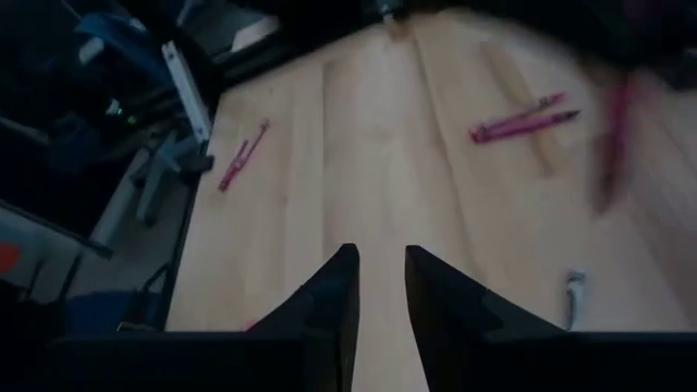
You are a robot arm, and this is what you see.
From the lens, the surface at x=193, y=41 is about 55 cm away.
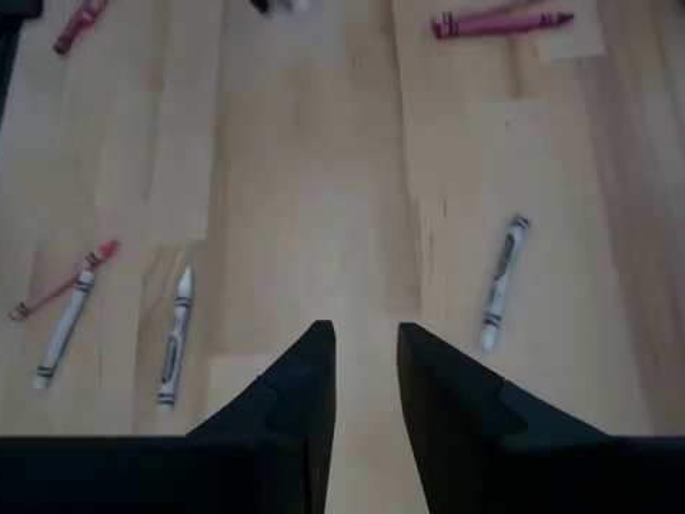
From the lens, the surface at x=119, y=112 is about 36 cm away.
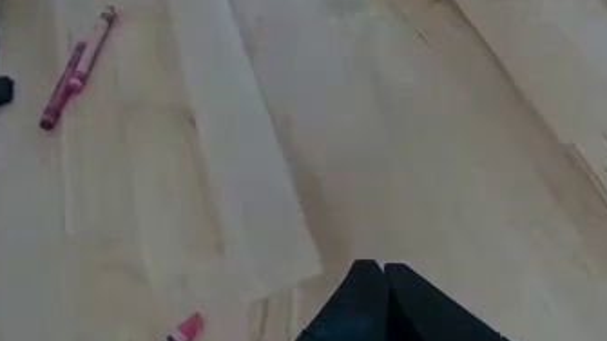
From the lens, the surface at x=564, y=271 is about 26 cm away.
